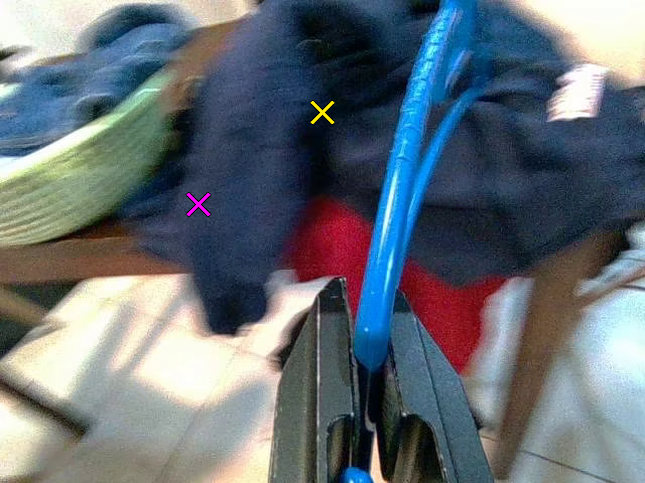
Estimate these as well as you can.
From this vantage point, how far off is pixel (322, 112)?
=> It's 0.308 metres away.
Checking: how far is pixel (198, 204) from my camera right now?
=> 0.327 metres, roughly.
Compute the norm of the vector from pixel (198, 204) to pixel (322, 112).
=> The distance is about 0.122 metres.
